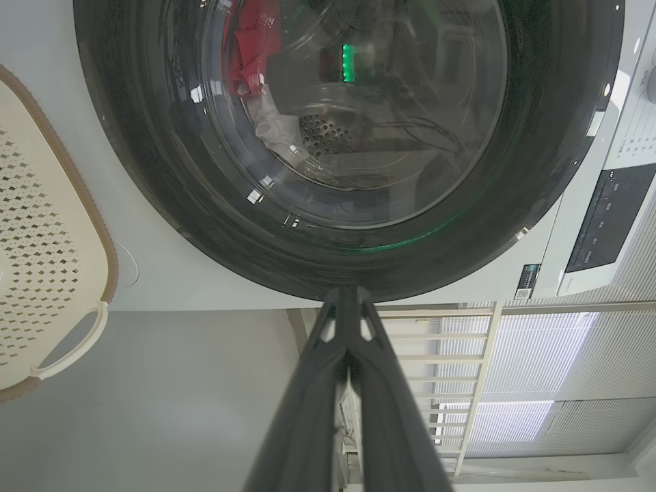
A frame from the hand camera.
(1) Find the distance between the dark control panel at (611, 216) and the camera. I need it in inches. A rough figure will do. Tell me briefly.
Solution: From the lens, the dark control panel at (611, 216) is about 15 in away.
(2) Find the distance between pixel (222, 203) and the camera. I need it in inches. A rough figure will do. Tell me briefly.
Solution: From the lens, pixel (222, 203) is about 15 in away.
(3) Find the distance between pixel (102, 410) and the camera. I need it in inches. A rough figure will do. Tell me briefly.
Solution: From the lens, pixel (102, 410) is about 24 in away.
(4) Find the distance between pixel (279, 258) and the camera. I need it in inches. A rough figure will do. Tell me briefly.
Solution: From the lens, pixel (279, 258) is about 16 in away.
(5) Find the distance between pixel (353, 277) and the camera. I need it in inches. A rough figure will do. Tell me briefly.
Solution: From the lens, pixel (353, 277) is about 17 in away.
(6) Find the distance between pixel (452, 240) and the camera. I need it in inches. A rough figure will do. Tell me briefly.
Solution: From the lens, pixel (452, 240) is about 15 in away.
